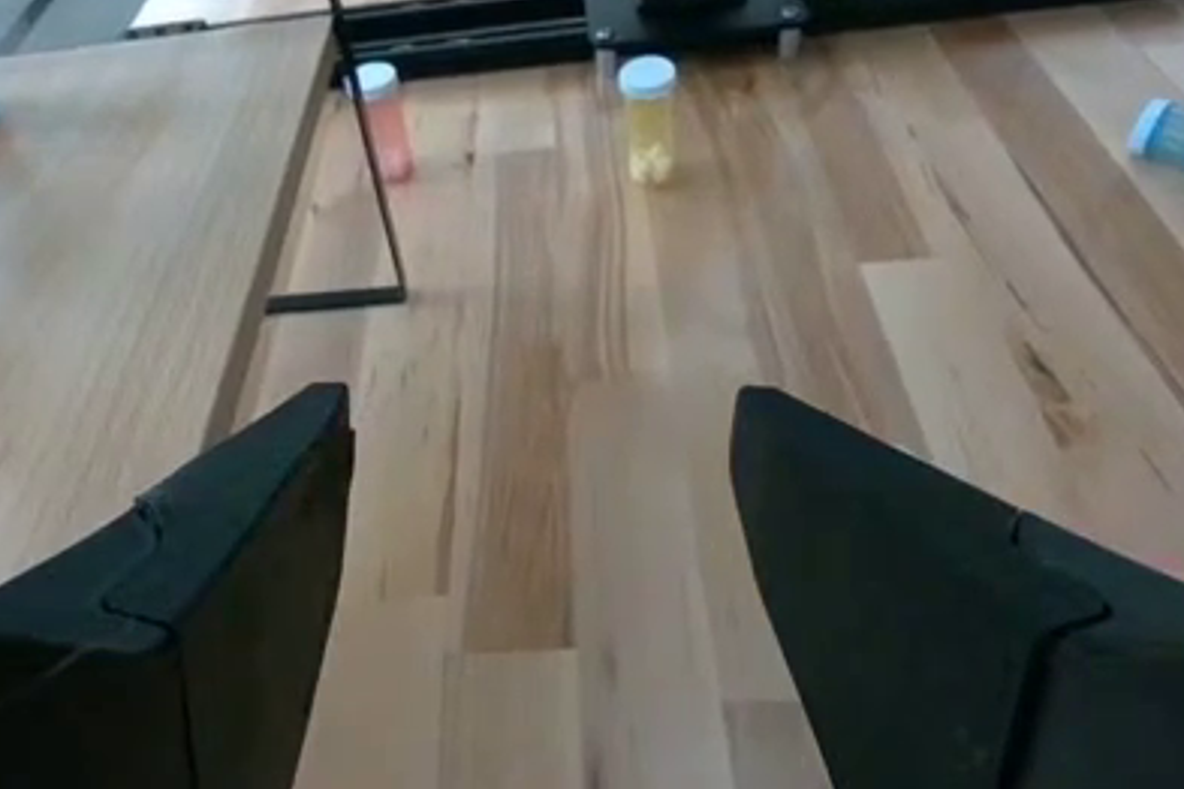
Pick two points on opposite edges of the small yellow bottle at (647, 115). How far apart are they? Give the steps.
Actual size ≈ 6.4 cm
Endpoints: (647, 55), (647, 182)
Apparent size = 182 − 55 = 127 px
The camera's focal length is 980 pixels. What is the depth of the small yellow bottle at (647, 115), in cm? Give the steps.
Depth = focal length × actual size / apparent size = 980 × 6.4 / 127 = 49.4 cm
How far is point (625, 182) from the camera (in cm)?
50.3
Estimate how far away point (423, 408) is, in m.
0.409
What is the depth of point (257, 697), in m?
0.072
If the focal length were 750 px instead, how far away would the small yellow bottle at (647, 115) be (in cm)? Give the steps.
Depth = focal length × actual size / apparent size = 750 × 6.4 / 127 = 37.8 cm
